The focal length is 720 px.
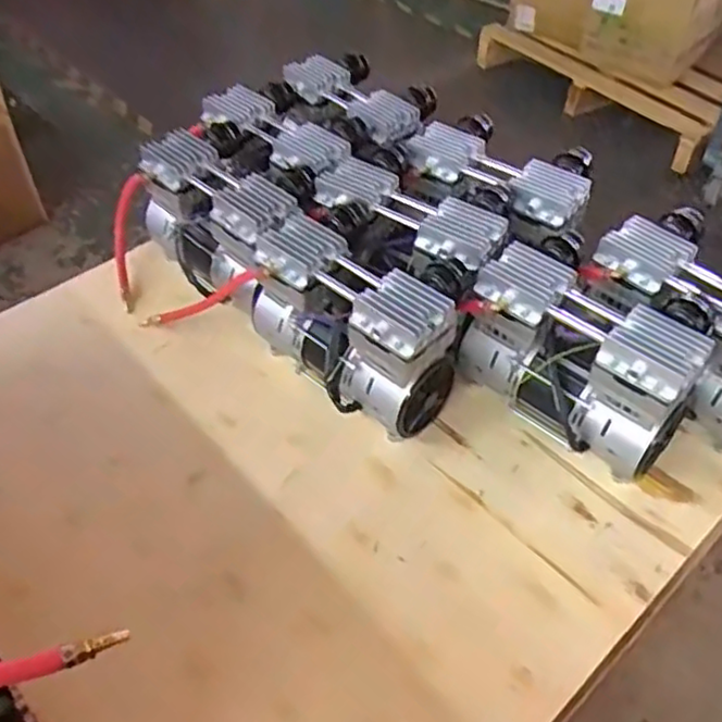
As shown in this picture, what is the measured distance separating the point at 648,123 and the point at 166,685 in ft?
7.191

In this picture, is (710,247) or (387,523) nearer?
(387,523)

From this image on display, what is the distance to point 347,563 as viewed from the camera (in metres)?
0.851

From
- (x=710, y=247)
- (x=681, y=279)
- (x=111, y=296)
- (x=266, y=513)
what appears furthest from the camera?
(x=710, y=247)

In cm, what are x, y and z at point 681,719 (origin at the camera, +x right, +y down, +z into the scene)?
(49.2, 55.1, 110.3)

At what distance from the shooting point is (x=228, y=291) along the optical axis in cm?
114.5

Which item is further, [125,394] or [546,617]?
[125,394]

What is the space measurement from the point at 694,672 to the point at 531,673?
548mm

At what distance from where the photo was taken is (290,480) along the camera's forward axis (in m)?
0.942

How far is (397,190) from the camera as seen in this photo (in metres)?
1.147

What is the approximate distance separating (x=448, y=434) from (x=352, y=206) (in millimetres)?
363

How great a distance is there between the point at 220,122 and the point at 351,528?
818mm

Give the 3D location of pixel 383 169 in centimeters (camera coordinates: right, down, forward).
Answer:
(3.7, -31.7, 118.5)

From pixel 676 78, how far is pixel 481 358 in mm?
1925

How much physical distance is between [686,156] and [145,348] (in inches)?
70.80

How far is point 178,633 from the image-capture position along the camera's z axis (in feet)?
2.812

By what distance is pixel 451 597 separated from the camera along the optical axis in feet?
2.791

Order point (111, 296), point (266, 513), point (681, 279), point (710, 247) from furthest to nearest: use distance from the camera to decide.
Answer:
1. point (710, 247)
2. point (111, 296)
3. point (681, 279)
4. point (266, 513)

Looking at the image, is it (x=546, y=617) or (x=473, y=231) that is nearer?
(x=546, y=617)

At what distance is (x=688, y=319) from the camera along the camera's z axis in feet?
2.974

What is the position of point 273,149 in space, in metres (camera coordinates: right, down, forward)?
(-0.152, -0.367, 1.244)

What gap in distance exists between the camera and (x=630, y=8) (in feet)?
7.966

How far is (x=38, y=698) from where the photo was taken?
77.7 centimetres
